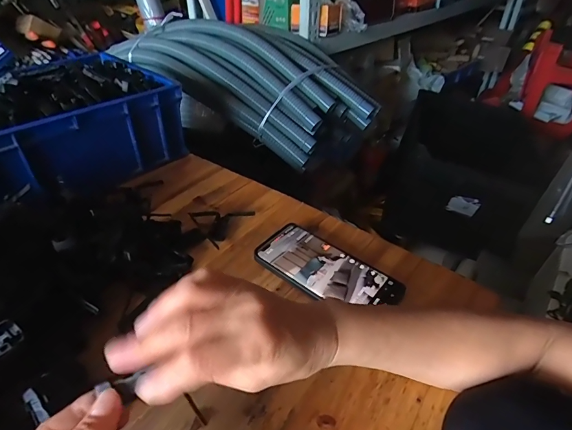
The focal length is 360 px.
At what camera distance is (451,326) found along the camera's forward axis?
28.2 centimetres

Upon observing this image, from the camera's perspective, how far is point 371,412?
11.90 inches

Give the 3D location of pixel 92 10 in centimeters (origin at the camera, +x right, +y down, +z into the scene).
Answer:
(-94.0, -99.7, 175.6)

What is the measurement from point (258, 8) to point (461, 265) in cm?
100.9

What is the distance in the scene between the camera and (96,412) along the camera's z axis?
8.19 inches

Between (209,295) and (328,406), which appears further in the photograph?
(328,406)

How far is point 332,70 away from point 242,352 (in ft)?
2.347

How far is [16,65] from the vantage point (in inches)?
54.47

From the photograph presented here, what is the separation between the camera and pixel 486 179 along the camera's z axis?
1051 millimetres

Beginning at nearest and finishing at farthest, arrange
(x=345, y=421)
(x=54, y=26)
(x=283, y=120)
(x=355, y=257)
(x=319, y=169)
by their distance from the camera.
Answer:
(x=345, y=421), (x=355, y=257), (x=283, y=120), (x=319, y=169), (x=54, y=26)

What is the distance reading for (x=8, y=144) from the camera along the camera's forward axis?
1.433ft

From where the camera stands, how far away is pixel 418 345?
0.272 m

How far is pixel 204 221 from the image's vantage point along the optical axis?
1.581 feet

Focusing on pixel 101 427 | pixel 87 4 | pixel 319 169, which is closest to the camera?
pixel 101 427

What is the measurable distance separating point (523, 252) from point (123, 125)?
1.051 m

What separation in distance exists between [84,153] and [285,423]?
1.449 ft

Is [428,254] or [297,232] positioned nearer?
[297,232]

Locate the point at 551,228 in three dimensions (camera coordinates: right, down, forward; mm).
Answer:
(702, 37, 954)

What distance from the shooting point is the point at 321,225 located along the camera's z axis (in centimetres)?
49.5

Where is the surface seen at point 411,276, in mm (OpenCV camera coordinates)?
(150, 74, 430)

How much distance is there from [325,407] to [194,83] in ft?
2.196

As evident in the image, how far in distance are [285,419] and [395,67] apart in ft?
4.438
